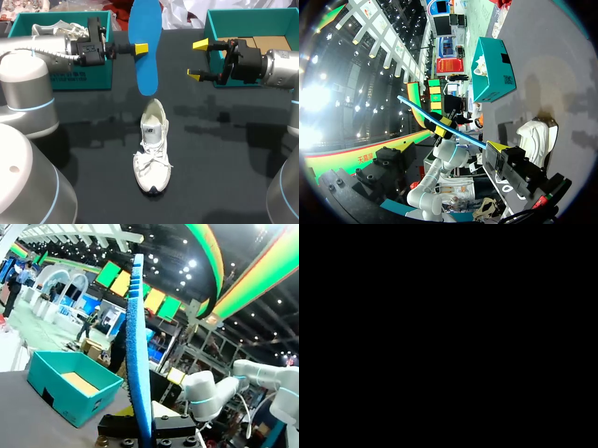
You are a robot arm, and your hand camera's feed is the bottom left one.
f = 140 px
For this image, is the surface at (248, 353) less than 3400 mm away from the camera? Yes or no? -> yes
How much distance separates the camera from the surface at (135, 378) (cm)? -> 6.5 cm
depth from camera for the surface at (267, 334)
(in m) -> 5.251 m
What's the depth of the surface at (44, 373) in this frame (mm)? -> 385 mm
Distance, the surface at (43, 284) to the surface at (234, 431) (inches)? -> 335.5 in
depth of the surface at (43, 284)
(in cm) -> 475.9 cm
